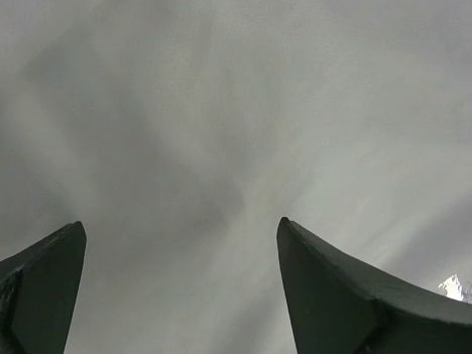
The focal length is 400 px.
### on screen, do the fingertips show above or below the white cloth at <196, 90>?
The fingertips appear below the white cloth at <196, 90> in the shot.

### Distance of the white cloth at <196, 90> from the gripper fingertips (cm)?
Around 5.4 centimetres to the white cloth at <196, 90>.

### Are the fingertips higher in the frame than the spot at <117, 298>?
Yes.

